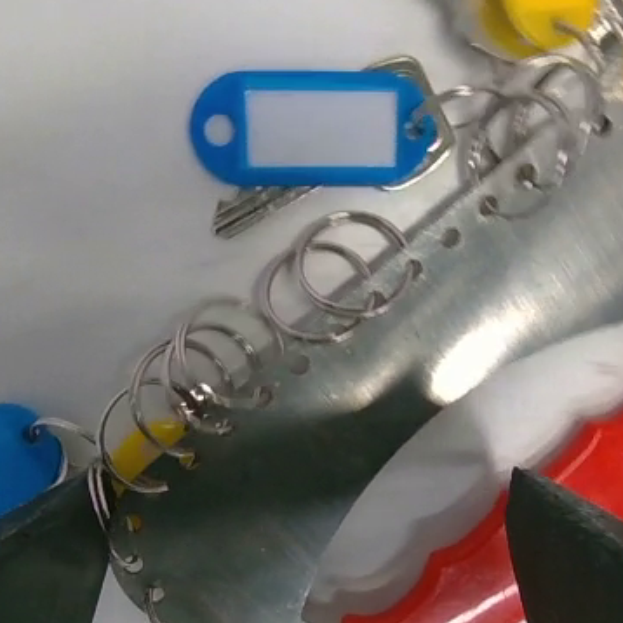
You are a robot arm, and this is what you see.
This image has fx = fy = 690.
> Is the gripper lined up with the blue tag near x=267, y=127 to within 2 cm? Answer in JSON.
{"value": false}
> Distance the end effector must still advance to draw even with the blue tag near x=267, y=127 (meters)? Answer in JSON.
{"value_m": 0.048}
